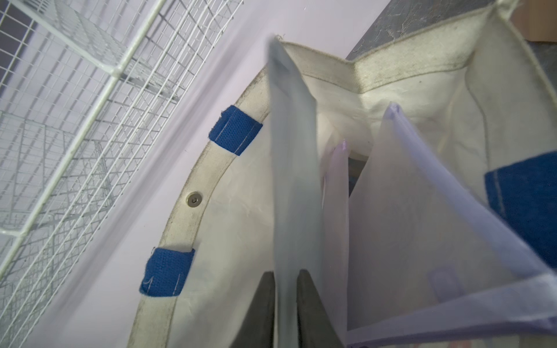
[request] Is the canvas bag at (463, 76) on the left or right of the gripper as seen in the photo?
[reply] right
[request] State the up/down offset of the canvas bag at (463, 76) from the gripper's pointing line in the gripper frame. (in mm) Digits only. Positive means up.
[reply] 83
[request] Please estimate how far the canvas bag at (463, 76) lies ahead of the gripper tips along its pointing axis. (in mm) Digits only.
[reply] 58
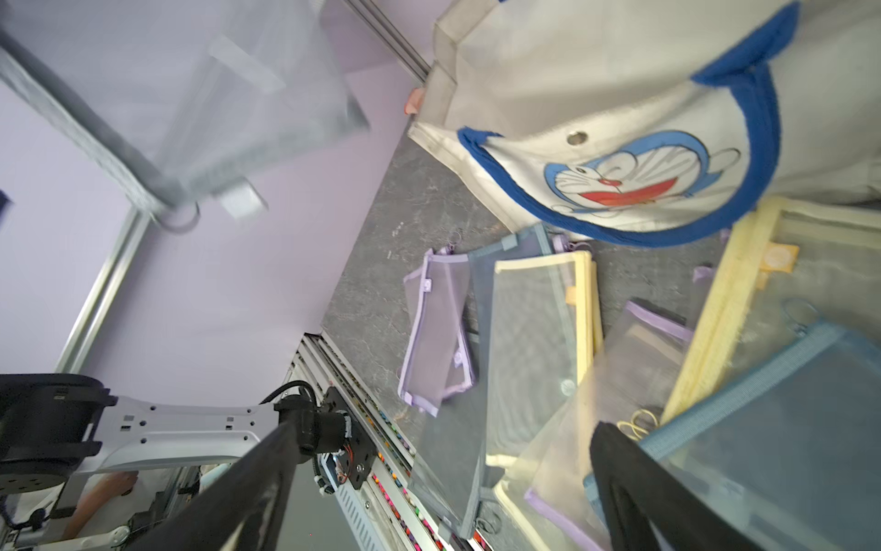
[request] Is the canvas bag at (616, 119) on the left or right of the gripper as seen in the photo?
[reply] right
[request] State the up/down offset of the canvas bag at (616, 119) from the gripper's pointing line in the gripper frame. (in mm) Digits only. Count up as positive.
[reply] 80
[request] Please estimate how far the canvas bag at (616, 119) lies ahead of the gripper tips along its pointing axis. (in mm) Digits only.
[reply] 127
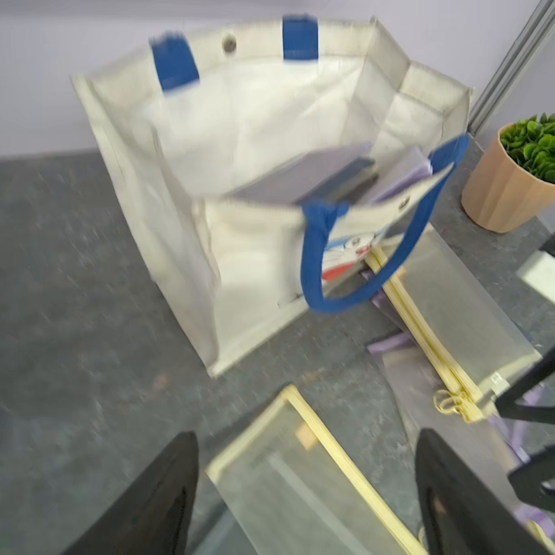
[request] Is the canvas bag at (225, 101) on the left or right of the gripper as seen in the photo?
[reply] left
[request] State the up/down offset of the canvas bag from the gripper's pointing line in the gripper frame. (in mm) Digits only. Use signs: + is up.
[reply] 92
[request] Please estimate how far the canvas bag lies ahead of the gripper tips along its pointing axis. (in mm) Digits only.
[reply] 303
